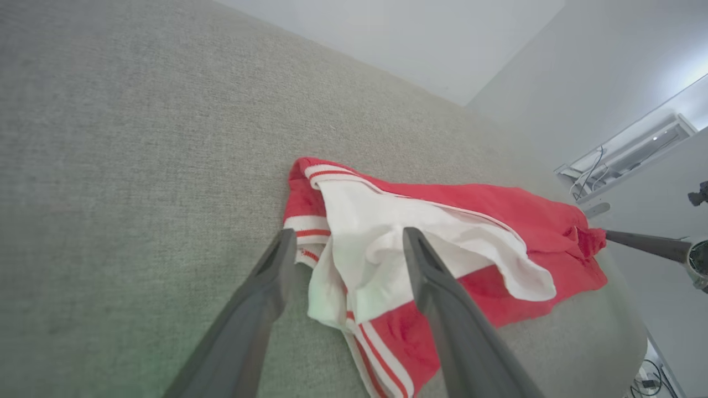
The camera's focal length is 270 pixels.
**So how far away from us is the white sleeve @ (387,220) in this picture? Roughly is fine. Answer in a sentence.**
In camera coordinates, the white sleeve @ (387,220) has a depth of 6 in.

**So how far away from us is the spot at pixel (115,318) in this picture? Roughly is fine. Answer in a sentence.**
In camera coordinates, the spot at pixel (115,318) has a depth of 4 in.

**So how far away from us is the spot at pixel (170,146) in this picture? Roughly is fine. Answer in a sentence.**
In camera coordinates, the spot at pixel (170,146) has a depth of 6 in.

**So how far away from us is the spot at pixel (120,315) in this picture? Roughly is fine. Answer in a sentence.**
In camera coordinates, the spot at pixel (120,315) has a depth of 4 in.

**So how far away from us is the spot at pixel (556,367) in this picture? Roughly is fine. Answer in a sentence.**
In camera coordinates, the spot at pixel (556,367) has a depth of 9 in.

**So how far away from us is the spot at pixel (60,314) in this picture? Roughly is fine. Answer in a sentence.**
In camera coordinates, the spot at pixel (60,314) has a depth of 4 in.

